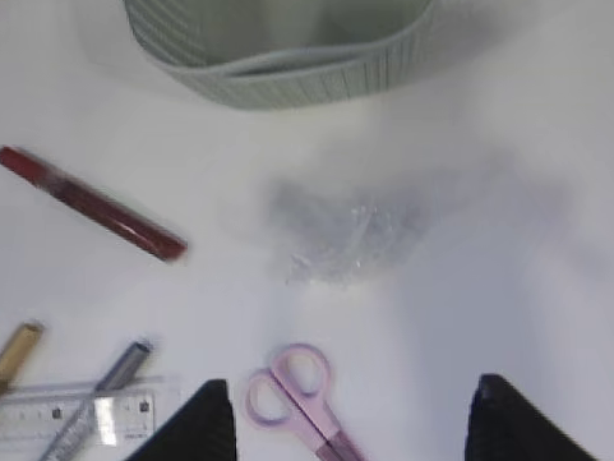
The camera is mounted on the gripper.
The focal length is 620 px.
### How far left/right must the TCP travel to sit in line with the pink scissors near column 327, row 442?
left by 0.8 cm

### Which way, and how far, should the hand shift sideways to be centered on the basket near column 281, row 77?
1: left by 2.7 cm
2: right by 2.7 cm
1

### The pink scissors near column 327, row 442: how far in front of the fingers, along the direction the hand points?
1: 66.3 cm
2: 33.6 cm
3: 17.1 cm
3

### How far in the gripper's pointing direction does the basket near column 281, row 77 lie beyond the fingertips?
1: 34.5 cm
2: 20.4 cm
3: 12.0 cm
4: 58.5 cm
2

